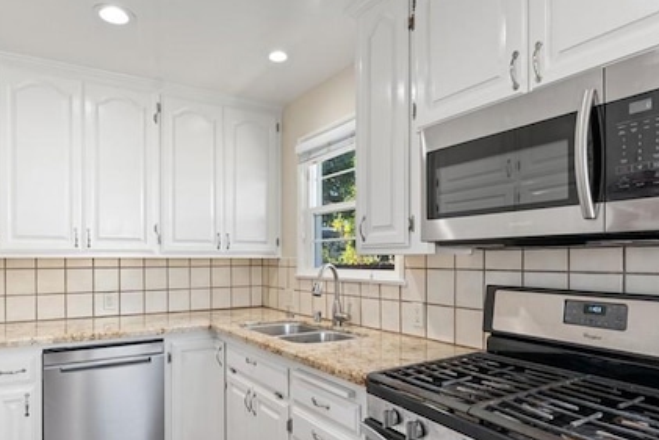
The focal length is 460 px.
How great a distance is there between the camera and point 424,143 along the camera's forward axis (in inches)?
66.7

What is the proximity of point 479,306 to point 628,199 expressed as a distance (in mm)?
837

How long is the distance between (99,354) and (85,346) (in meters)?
0.08

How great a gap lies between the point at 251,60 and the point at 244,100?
629mm

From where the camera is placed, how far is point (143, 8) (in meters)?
2.06

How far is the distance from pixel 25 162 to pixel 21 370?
1115 millimetres

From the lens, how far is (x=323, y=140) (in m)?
2.94

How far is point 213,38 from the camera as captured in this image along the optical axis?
236cm

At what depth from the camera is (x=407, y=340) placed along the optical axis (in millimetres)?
2104

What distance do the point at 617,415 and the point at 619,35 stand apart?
2.92 feet

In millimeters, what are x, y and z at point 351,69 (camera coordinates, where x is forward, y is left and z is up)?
(2746, -114, 841)

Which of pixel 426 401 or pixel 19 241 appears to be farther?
pixel 19 241

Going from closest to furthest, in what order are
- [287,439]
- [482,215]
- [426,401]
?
[426,401] < [482,215] < [287,439]

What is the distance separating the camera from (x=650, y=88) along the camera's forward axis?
1.12 metres

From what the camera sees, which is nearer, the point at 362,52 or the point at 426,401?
the point at 426,401

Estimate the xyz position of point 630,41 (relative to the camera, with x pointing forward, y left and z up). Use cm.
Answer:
(118, -69, 41)

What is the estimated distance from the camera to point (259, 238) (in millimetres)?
3241

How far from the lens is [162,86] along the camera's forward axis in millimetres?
2920

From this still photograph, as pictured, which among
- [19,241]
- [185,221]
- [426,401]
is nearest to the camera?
[426,401]

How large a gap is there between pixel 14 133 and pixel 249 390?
73.2 inches

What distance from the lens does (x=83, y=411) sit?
2.20m

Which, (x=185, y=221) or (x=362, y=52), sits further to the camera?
(x=185, y=221)

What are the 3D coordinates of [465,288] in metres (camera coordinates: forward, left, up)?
(1.93, -0.55, -0.29)
